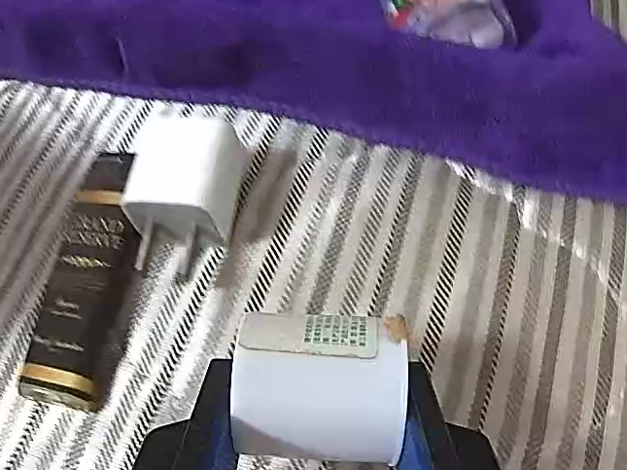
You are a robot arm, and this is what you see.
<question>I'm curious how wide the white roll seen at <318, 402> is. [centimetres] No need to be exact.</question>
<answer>3 cm</answer>
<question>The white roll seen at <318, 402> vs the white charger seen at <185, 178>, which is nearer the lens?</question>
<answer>The white roll</answer>
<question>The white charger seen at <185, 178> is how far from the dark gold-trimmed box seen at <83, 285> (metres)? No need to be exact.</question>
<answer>0.04 m</answer>
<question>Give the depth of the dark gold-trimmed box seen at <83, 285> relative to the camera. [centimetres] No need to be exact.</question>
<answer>16 cm</answer>
